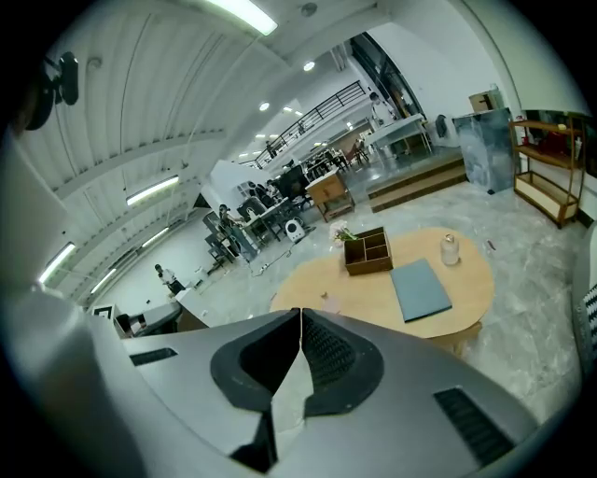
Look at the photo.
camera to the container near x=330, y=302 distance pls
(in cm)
49.3 cm
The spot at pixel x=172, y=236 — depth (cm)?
404.8 cm
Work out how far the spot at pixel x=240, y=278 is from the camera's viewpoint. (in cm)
281.6 cm
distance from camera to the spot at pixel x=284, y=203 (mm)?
2882 mm
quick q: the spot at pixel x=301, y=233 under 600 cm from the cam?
Yes
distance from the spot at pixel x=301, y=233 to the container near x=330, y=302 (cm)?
217.2 cm
